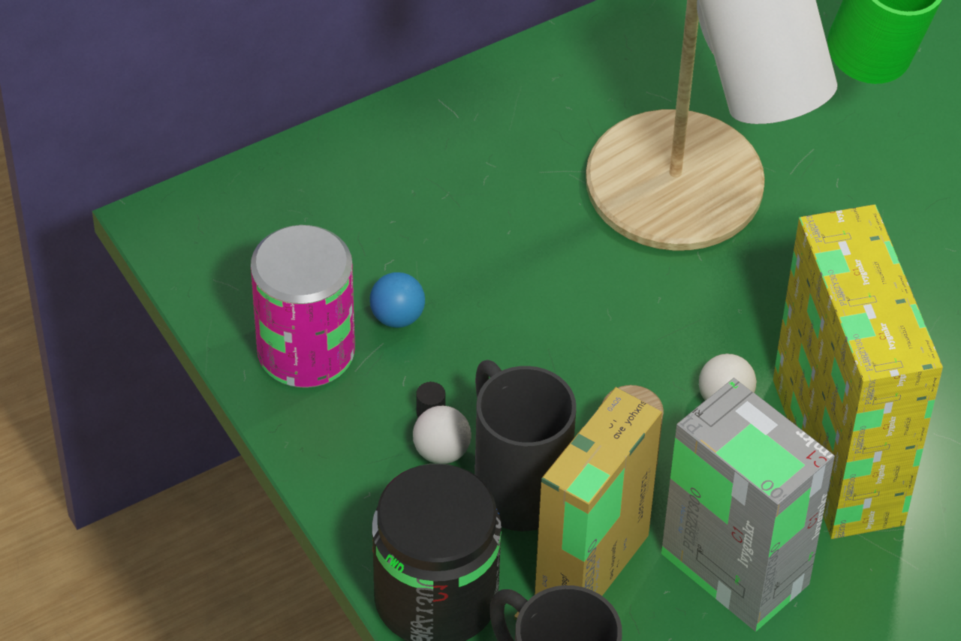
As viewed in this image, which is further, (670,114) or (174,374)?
(174,374)

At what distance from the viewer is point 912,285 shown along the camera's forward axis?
2.204 metres

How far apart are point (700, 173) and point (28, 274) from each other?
636 mm

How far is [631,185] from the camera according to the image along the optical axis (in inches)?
88.38

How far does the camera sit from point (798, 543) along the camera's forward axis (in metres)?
1.960

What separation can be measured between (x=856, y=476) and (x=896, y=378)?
112 mm

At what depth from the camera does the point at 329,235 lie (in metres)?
2.083

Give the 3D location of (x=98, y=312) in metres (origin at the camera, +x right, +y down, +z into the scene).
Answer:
(-0.348, -0.007, 2.584)

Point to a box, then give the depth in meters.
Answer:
[745,503], 1.911 meters

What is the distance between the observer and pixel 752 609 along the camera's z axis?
1990mm

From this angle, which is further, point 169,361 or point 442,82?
point 169,361

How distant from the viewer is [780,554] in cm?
194.5

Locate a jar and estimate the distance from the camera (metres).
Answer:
(435, 554), 1.911 metres

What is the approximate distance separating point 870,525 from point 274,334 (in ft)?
1.499

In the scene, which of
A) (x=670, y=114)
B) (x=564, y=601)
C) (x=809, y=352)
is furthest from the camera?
(x=670, y=114)

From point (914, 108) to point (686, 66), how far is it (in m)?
0.262

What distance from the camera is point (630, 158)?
226.2 cm

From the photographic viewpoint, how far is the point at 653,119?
2288 millimetres

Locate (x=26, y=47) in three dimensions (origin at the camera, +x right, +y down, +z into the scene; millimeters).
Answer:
(-367, -220, 2289)
